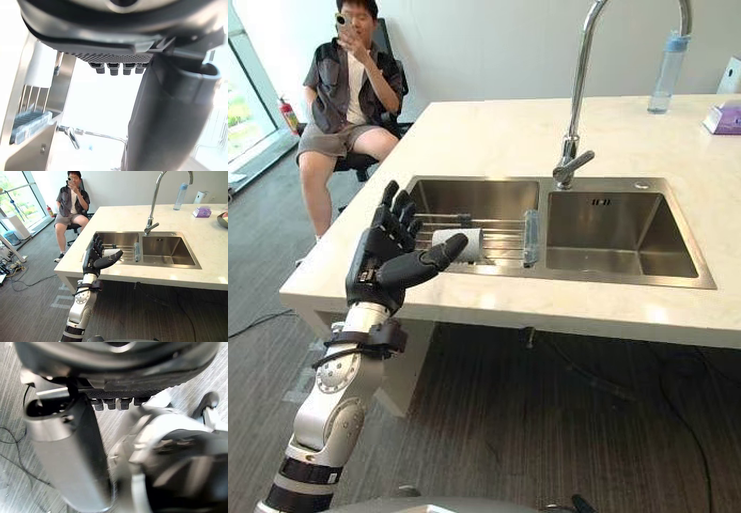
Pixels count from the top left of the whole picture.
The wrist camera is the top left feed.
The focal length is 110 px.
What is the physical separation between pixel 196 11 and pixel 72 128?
1.896ft

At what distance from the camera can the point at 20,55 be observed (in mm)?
186

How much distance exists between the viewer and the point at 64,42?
0.051 m

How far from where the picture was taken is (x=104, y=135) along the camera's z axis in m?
0.549

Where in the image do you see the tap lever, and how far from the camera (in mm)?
[71, 134], 466 mm

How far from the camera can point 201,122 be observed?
0.047m

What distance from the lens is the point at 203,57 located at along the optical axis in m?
0.043

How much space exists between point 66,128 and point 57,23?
0.535 m

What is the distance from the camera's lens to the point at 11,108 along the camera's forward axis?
0.192 m

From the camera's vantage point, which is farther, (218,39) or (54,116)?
(54,116)

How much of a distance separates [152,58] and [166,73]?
0.013 meters

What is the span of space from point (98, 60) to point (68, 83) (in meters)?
0.503

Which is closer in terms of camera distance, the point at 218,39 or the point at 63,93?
the point at 218,39

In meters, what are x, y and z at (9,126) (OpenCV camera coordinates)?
(-0.208, 0.068, 0.198)

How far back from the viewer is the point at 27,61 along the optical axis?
0.674 feet

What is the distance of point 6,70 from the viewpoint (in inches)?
6.44

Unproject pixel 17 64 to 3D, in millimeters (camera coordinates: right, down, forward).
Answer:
(-177, -46, 184)

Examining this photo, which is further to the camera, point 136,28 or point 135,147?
point 135,147
